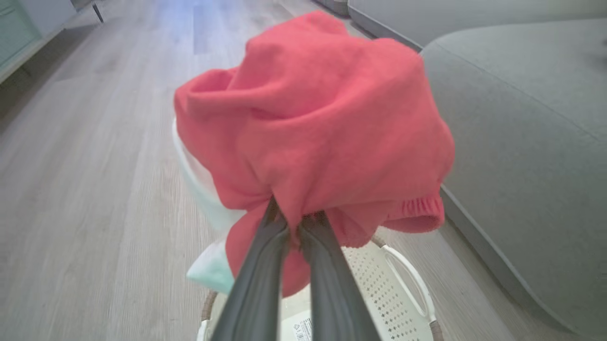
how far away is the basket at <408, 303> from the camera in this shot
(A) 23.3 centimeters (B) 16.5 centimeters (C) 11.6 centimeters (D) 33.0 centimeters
(D) 33.0 centimeters

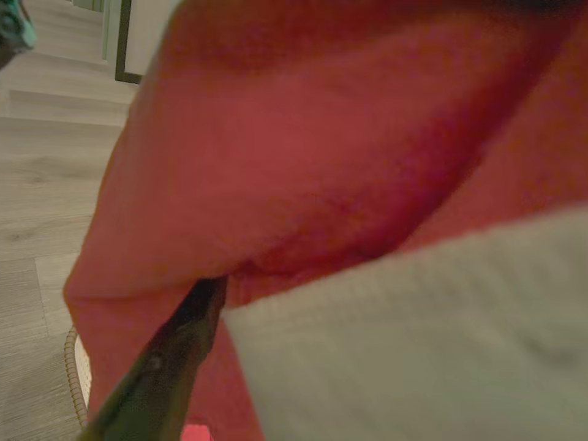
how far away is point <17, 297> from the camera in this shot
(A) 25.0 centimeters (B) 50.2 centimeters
(B) 50.2 centimeters

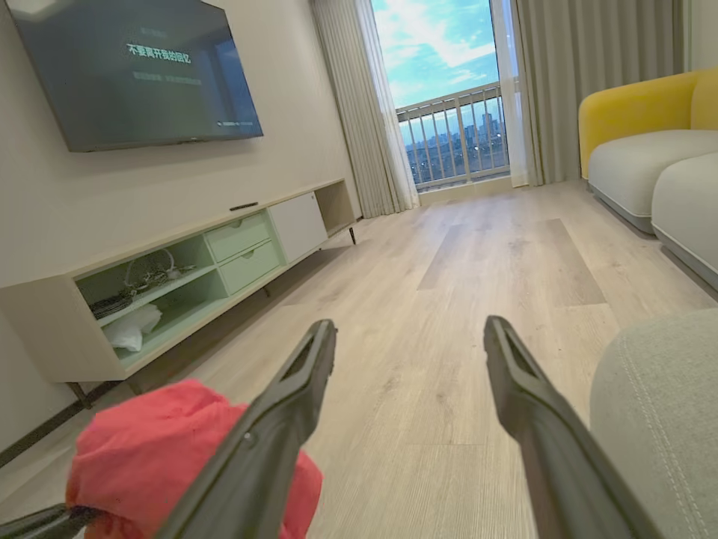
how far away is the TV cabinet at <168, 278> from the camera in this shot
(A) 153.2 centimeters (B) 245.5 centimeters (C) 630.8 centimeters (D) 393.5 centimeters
(A) 153.2 centimeters

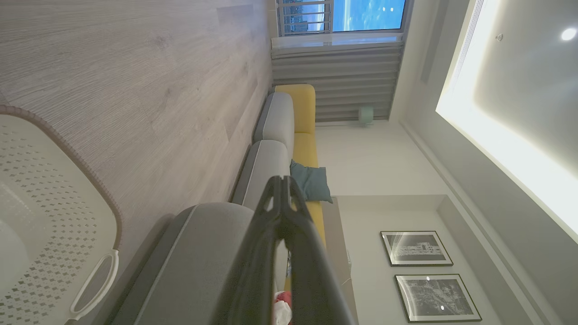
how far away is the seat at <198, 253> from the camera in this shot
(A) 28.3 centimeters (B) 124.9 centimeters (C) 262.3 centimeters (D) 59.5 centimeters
(D) 59.5 centimeters

